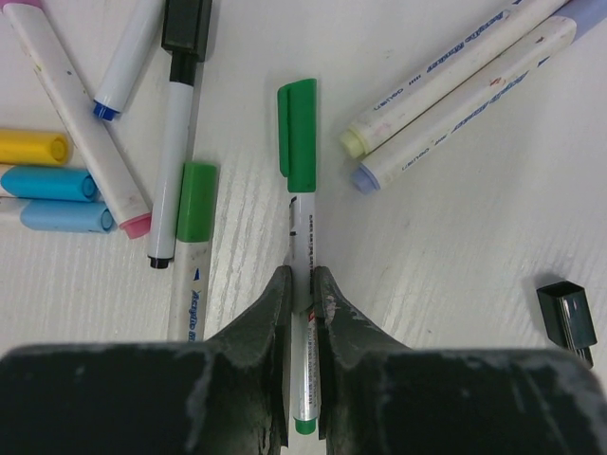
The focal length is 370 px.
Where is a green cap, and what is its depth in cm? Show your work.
Position in the image: (298, 95)
Endpoints: (297, 81), (297, 191)
Size in the image = 191 - 81 = 110 px
True size ≈ 3.9 cm
Depth = focal length · true size / size in the image = 370 · 3.9 / 110 = 13.1 cm
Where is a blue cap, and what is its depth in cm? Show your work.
Position in the image: (43, 215)
Endpoints: (66, 231), (67, 201)
Size in the image = √((67 - 66)² + (231 - 201)²) = 30 px
True size ≈ 1.1 cm
Depth = focal length · true size / size in the image = 370 · 1.1 / 30 = 13.6 cm
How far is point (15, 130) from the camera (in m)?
0.141
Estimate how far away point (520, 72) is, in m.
0.130
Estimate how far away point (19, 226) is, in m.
0.141
